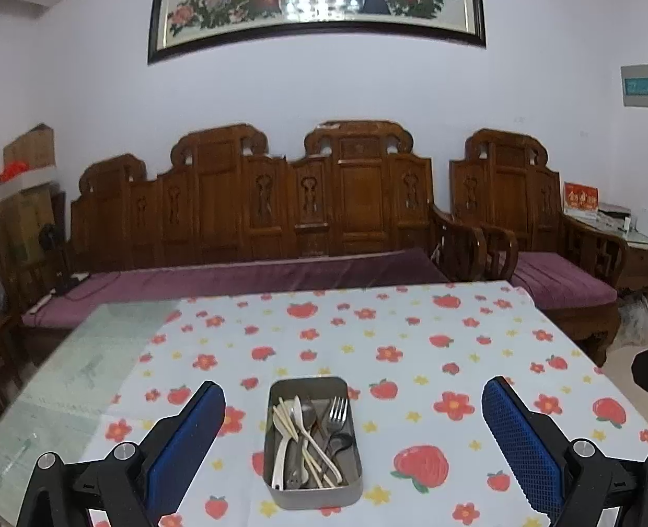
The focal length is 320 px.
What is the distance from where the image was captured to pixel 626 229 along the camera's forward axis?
124.2 centimetres

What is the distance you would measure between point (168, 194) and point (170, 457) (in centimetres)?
171.1

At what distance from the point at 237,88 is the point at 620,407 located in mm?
1854

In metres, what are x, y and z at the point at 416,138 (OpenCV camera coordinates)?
(0.451, -0.635, 1.484)

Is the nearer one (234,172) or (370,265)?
(370,265)

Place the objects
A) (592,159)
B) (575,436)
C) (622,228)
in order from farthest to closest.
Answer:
(592,159) → (622,228) → (575,436)

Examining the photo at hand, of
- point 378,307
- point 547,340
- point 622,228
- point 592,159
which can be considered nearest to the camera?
point 547,340

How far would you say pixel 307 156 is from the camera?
1500 millimetres

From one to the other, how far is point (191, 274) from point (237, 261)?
242 mm

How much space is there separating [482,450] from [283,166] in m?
1.424

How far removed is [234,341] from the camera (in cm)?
69.7

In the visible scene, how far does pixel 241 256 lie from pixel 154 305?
683 mm

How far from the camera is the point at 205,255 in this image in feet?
5.091

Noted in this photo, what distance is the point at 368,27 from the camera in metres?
1.298

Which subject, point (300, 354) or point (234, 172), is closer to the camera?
point (300, 354)

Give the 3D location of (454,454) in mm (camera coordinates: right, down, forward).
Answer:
(185, 274, 375)

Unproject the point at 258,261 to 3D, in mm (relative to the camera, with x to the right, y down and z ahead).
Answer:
(-311, -11, 1506)

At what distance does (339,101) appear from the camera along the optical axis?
1.440m

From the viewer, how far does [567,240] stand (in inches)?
54.44

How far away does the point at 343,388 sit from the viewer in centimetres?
48.5

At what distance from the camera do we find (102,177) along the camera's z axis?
1.511 metres

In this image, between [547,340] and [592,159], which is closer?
[547,340]

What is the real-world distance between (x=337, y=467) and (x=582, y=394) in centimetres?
47.7
